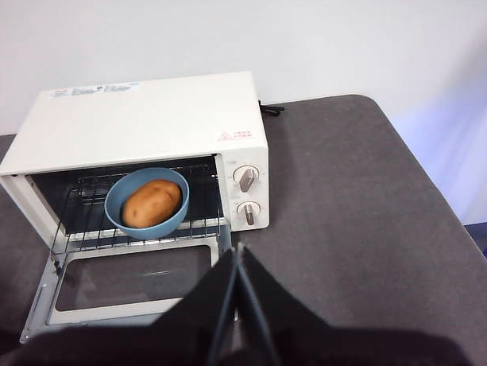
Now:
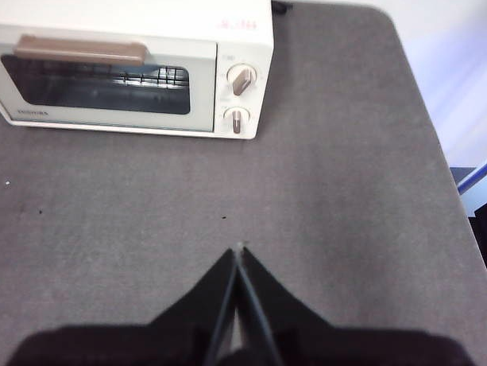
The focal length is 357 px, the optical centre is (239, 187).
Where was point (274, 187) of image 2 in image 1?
[295, 269]
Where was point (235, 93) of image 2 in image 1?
[243, 190]
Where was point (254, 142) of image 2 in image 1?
[269, 230]
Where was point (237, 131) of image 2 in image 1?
[251, 223]
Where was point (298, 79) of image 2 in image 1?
[300, 167]
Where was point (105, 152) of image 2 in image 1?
[135, 261]
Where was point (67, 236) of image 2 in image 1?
hidden
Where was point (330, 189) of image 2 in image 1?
[350, 263]
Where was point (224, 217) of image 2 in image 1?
hidden
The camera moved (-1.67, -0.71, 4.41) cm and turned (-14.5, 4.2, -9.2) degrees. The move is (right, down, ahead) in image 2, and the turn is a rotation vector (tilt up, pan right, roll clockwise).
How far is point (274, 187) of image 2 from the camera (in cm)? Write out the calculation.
Same point in image 1: (295, 269)
Lens distortion: small
Corrected for the turn = (295, 269) rotated by (14.5, -4.2, 9.2) degrees = (261, 183)
Disparity in x = 261 - 274 = -13 px
Pixels from centre = 261 - 239 = 22 px
Depth = (focal length × move right - pixels from centre × move ahead) / disparity = (357 × (-1.67) - 22 × 4.41) / (-13) = (-596.19 - 97.02) / (-13) = -693.21 / (-13) = 53.3 cm
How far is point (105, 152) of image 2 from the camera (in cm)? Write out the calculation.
Same point in image 1: (135, 261)
Lens distortion: small
Corrected for the turn = (135, 261) rotated by (14.5, -4.2, 9.2) degrees = (104, 151)
Disparity in x = 104 - 105 = -1 px, too small to triangulate
Depth by eye ≈ 53.7 cm
